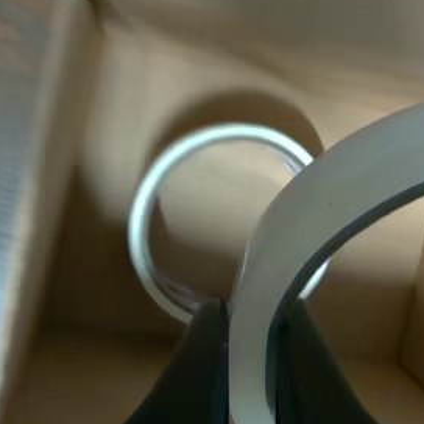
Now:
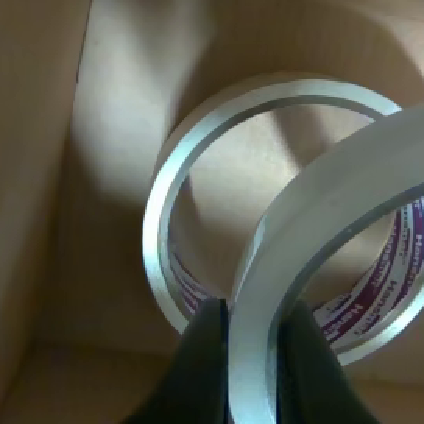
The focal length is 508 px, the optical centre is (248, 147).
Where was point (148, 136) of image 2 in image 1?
[130, 164]
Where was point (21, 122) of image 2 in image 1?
[67, 141]
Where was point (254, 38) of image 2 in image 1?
[202, 99]
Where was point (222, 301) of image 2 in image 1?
on the gripper
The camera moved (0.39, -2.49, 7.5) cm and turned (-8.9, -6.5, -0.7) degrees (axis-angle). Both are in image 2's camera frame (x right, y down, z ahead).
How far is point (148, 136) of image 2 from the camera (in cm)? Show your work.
In image 1: (130, 164)
Lens distortion: small
Without the rotation = (130, 164) rotated by (8.9, 6.5, 0.7) degrees = (189, 84)
Disparity in y = 84 - 136 = -52 px
Pixels from centre = 84 - 147 = -63 px
Depth = (focal length · move down - pixels from centre · move ahead) / disparity = (508 · (-2.49) - (-63) · 7.5) / (-52) = (-1264.92 - (-472.5)) / (-52) = -792.42 / (-52) = 15.2 cm
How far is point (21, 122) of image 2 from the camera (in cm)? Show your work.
In image 1: (67, 141)
Lens distortion: small
Without the rotation = (67, 141) rotated by (8.9, 6.5, 0.7) degrees = (128, 61)
Disparity in x = 128 - 21 = 107 px
Pixels from centre = 128 - 248 = -120 px
Depth = (focal length · move right - pixels from centre · move ahead) / disparity = (508 · 0.39 - (-120) · 7.5) / 107 = (198.12 - (-900)) / 107 = 1098.12 / 107 = 10.3 cm
